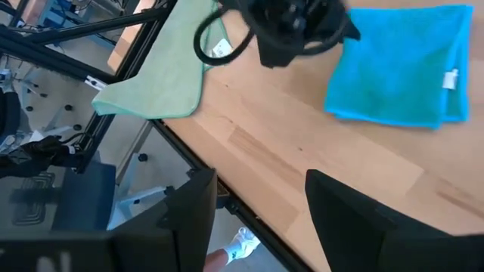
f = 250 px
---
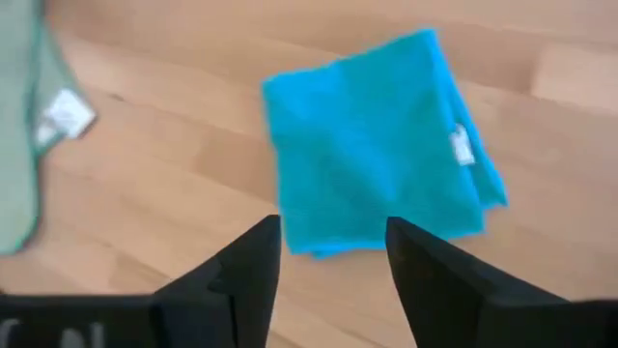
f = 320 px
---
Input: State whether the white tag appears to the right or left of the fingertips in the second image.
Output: Left.
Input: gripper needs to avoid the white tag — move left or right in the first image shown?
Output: Left.
